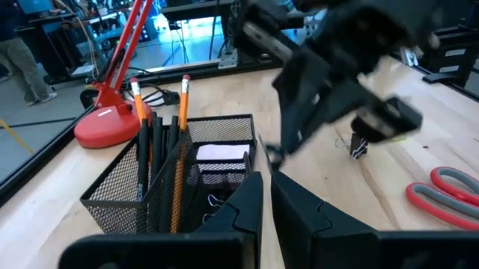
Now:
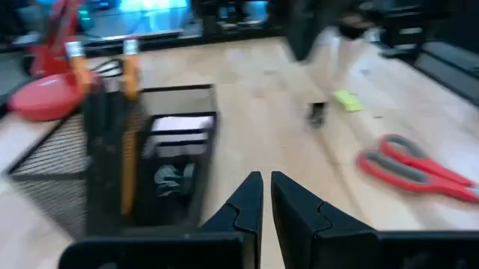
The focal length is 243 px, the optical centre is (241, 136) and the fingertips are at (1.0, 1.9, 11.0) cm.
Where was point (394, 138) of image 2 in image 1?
[446, 171]
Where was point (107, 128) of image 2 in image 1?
[161, 158]
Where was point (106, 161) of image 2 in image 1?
[160, 188]
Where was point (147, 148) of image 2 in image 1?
[191, 176]
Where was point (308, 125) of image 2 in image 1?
[349, 155]
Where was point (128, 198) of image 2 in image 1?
[176, 223]
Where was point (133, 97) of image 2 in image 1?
[183, 130]
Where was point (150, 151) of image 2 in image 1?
[194, 179]
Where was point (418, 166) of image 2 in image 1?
[474, 202]
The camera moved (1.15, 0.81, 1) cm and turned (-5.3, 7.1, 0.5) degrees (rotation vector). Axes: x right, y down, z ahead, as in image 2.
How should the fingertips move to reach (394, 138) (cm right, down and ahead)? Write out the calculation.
In image 1: (446, 171)
Lens distortion: small
Without the rotation = (446, 171) rotated by (5.3, -7.1, -0.5) degrees = (398, 145)
Parallax in y = 145 - 138 = 7 px, too small to triangulate
Depth ≈ 28.0 cm
Right of the camera ≈ 17.8 cm
Down from the camera ≈ 0.2 cm
From the fingertips = (right, down, depth) - fingertips = (17.8, 0.2, 28.0) - (1.0, 1.9, 11.0) = (16.8, -1.7, 17.0) cm
Between the fingers? no
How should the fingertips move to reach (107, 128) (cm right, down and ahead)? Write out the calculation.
In image 1: (161, 158)
Lens distortion: small
Without the rotation = (161, 158) rotated by (5.3, -7.1, -0.5) degrees = (127, 137)
Parallax in x = 127 - 107 = 20 px
Pixels from centre = 127 - 241 = -114 px
Depth = (focal length × move right - pixels from centre × move ahead) / parallax = (243 × 1.15 - (-114) × 1) / 20 = (279.45 - (-114)) / 20 = 393.45 / 20 = 19.7 cm
Right of the camera = (x - centre x) × depth / focal length = (107 - 241) × 19.7 / 243 = -10.9 cm
Down from the camera = (y - centre y) × depth / focal length = (128 - 136) × 19.7 / 243 = -0.6 cm
From the fingertips = (right, down, depth) - fingertips = (-10.9, -0.6, 19.7) - (1.0, 1.9, 11.0) = (-11.9, -2.5, 8.7) cm
Between the fingers? no
